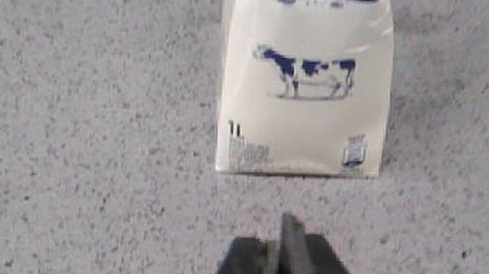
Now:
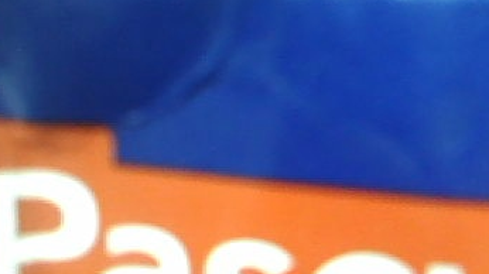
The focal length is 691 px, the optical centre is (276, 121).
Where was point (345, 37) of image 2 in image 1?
out of view
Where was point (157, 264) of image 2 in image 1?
out of view
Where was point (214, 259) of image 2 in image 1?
out of view
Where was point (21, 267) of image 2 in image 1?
out of view
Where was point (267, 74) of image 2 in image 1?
out of view
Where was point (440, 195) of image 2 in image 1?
out of view
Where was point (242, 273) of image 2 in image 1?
out of view
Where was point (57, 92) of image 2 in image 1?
out of view
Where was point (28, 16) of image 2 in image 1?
out of view
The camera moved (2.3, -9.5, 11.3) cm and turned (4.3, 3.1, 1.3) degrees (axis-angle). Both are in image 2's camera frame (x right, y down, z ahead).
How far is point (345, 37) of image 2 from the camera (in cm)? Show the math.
In image 1: out of view, so can't triangulate
Depth ≈ 4.8 cm
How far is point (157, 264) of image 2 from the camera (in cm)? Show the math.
In image 1: out of view, so can't triangulate
Depth ≈ 5.4 cm
